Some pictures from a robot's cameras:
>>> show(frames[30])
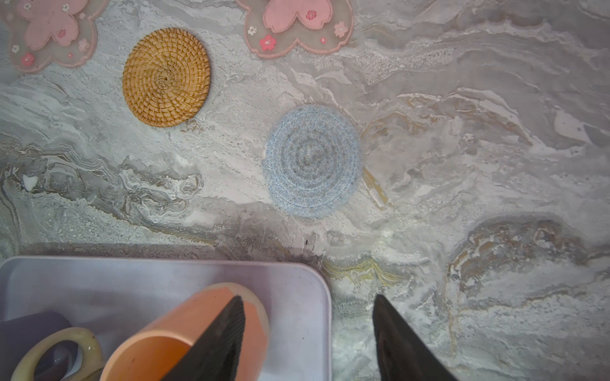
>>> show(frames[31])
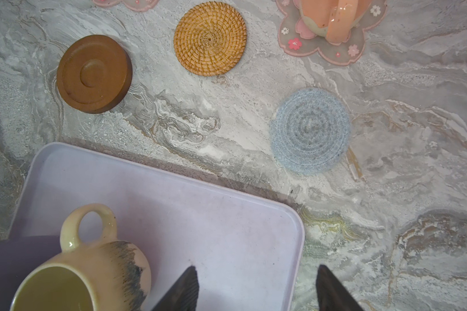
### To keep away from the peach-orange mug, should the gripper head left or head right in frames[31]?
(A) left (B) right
A

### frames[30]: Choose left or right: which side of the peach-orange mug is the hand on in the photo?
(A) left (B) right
B

